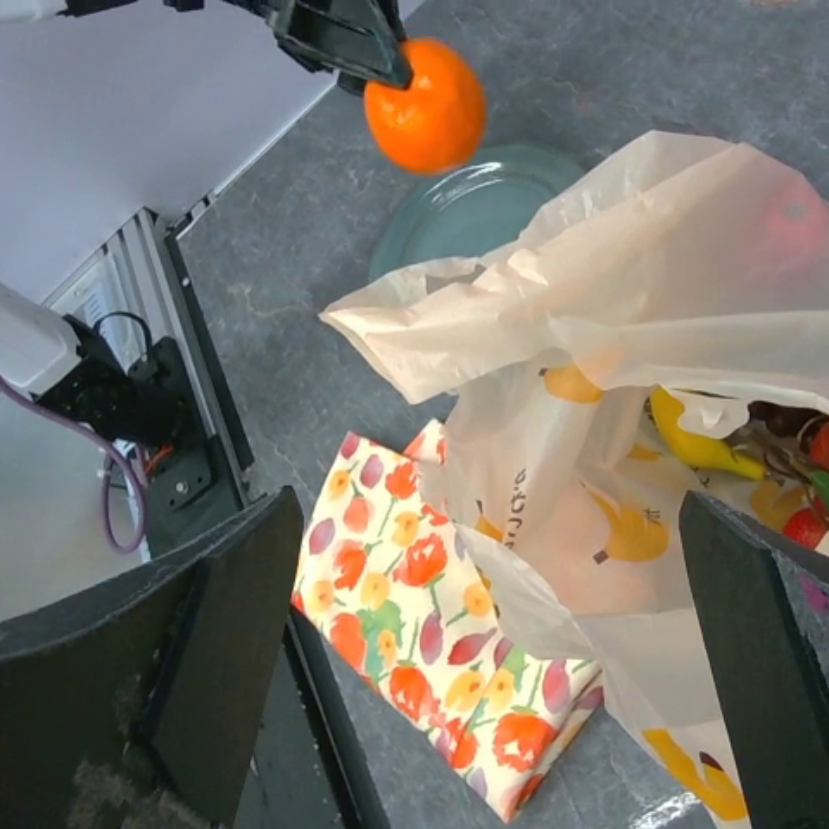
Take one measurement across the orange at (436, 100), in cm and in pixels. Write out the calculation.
Real size ~ 7.7 cm
Endpoints: (384, 153), (470, 67)
Apparent size = sqrt((470 - 384)**2 + (153 - 67)**2) = 122 px
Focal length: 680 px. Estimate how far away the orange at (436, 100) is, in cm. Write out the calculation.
Depth = focal length * real size / apparent size = 680 * 7.7 / 122 = 42.9 cm
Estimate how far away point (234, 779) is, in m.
0.11
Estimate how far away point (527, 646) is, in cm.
29.4
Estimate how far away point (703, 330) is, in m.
0.34
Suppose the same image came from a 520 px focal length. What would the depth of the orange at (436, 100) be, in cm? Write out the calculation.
Depth = focal length * real size / apparent size = 520 * 7.7 / 122 = 32.8 cm
